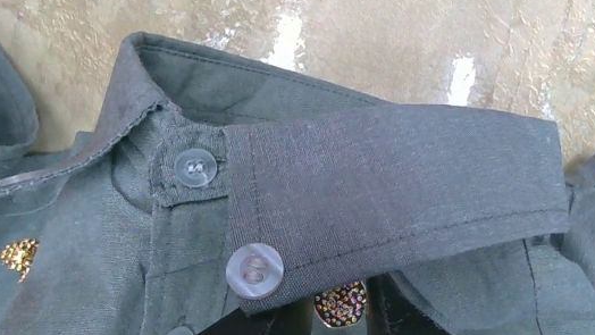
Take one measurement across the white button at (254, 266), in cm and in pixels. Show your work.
True size: about 1.2 cm
Edges: (254, 243), (254, 299)
Apparent size = 299 - 243 = 56 px
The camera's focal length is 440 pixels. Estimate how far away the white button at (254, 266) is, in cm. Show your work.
Distance = focal length * true size / apparent size = 440 * 1.2 / 56 = 9.4 cm
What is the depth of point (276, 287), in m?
0.095
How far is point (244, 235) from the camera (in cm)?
9.9
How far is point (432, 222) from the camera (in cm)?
11.1
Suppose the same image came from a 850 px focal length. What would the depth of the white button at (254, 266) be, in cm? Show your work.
Distance = focal length * true size / apparent size = 850 * 1.2 / 56 = 18.2 cm
